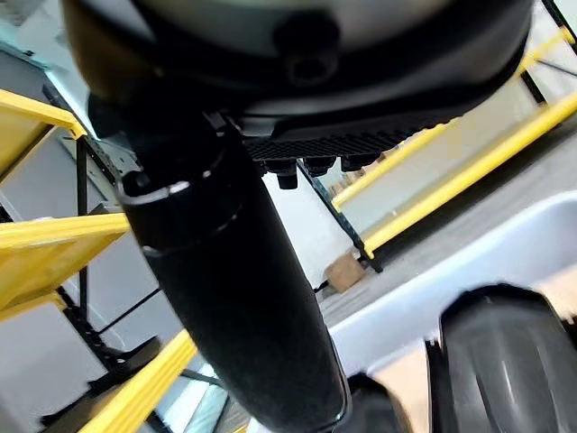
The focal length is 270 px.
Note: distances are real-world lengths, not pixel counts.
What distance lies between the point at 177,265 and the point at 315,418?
55mm

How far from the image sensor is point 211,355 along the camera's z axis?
6.1 centimetres

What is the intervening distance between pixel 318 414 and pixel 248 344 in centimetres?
3.2

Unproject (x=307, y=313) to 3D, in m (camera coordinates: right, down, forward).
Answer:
(0.005, 0.022, 0.065)

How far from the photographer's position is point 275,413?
67 mm

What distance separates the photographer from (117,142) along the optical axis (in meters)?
0.052

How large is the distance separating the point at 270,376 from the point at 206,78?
0.063m

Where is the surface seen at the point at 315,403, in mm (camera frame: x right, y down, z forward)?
(7, 47, 70)

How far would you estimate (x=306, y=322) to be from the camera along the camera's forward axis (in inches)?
2.52

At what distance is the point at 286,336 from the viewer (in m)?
0.060

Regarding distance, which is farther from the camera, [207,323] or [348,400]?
[348,400]

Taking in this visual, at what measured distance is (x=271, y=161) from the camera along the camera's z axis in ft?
0.298

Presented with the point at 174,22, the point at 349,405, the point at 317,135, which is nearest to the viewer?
the point at 174,22

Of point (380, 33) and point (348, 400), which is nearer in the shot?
point (380, 33)

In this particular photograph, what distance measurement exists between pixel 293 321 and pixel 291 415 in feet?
0.089

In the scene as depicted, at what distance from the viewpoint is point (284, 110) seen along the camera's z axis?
0.168 ft

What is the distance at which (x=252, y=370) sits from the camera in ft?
0.200

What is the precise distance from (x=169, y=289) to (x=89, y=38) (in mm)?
45

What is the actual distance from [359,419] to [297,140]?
1.255ft

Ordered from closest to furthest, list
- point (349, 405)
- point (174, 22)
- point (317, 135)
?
point (174, 22) < point (317, 135) < point (349, 405)

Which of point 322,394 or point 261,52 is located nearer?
point 261,52

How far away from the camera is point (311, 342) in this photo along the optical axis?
6.5 centimetres

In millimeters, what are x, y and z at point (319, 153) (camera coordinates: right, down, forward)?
(8, -19, 75)
